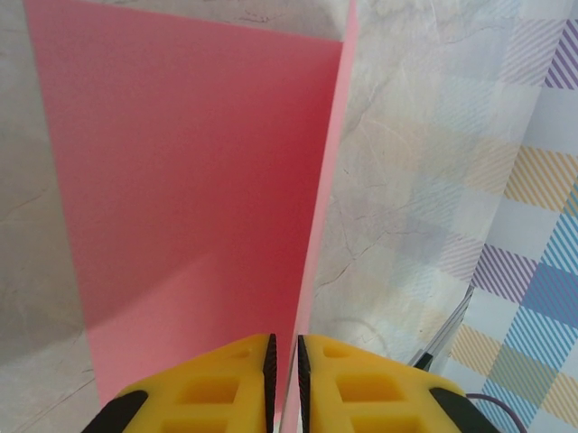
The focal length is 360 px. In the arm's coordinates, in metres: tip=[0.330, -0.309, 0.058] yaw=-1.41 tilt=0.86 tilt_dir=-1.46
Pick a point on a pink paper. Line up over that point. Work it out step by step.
Pink paper: at (190, 125)
Spot straight below the gripper: (197, 291)
Offset right in the picture ~ 0.004 m
Offset up in the picture ~ 0.052 m
Picture right, in the arm's axes = (cos(yaw), sin(yaw)) = (cos(-1.41), sin(-1.41)) = (0.160, -0.987)
Picture up, in the arm's axes = (-sin(yaw), cos(yaw)) = (0.987, 0.160)
Move = offset right * picture right + offset up * picture up = 0.004 * (0.160, -0.987) + 0.052 * (0.987, 0.160) = (0.052, 0.004) m
Target = tip + move = (0.330, -0.309) + (0.052, 0.004) = (0.382, -0.305) m
Distance to move = sqrt(0.052**2 + 0.004**2) = 0.052 m
Lined up before the move (within 0.02 m)? 0.052 >= 0.02, so no
